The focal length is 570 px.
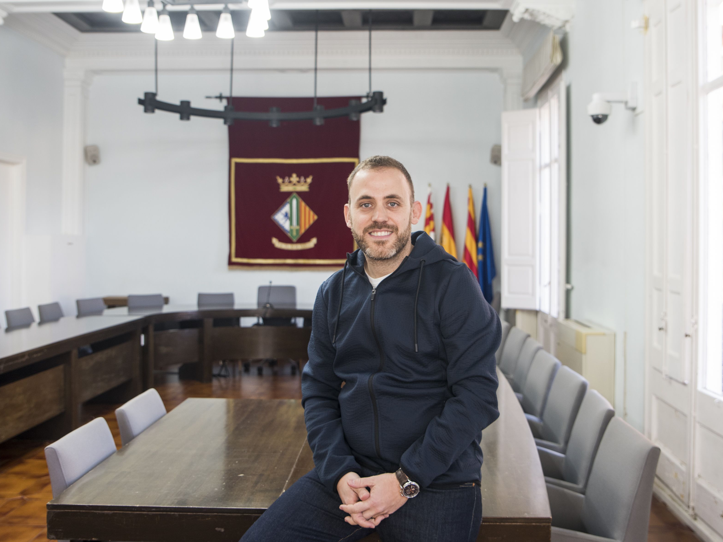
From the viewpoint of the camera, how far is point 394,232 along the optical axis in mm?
1496

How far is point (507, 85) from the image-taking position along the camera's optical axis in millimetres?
7567

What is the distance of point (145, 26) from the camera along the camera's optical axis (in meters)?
3.96

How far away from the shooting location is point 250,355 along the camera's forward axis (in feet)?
20.4

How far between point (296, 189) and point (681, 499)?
243 inches

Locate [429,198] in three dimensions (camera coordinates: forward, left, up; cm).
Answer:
(780, -93, 98)

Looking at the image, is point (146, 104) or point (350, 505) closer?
point (350, 505)

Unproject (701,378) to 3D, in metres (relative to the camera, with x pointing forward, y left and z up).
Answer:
(2.86, -1.72, -0.55)

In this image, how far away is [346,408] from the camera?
1497mm

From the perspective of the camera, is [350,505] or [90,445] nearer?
[350,505]

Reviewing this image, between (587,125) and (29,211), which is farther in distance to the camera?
(29,211)

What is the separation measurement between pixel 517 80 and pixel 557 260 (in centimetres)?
319

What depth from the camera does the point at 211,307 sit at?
6.53 metres

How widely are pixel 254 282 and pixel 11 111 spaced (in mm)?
3618

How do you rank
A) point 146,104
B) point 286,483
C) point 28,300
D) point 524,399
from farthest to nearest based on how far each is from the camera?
point 28,300, point 146,104, point 524,399, point 286,483

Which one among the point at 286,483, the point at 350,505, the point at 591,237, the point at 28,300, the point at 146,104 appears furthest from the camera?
the point at 28,300

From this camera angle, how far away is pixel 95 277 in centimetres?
845

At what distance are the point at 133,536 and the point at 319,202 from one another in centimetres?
672

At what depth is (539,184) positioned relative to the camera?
20.5 feet

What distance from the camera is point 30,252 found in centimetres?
740

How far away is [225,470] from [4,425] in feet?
8.42

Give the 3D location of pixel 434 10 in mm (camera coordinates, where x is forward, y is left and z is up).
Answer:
(7008, -898, 3187)

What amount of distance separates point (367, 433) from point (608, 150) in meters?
3.54
